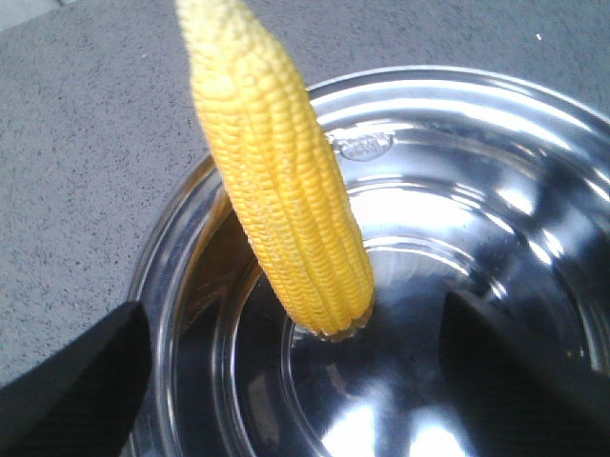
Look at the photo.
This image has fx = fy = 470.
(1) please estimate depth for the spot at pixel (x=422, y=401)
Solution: Estimated at 22.8 cm.
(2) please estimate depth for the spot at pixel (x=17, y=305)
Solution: Estimated at 35.0 cm.
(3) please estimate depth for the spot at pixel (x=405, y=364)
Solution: Estimated at 23.7 cm.
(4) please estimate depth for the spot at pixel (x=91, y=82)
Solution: Estimated at 43.3 cm.
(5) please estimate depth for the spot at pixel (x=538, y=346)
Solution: Estimated at 8.6 cm.
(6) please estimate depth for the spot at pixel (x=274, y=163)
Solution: Estimated at 14.4 cm.
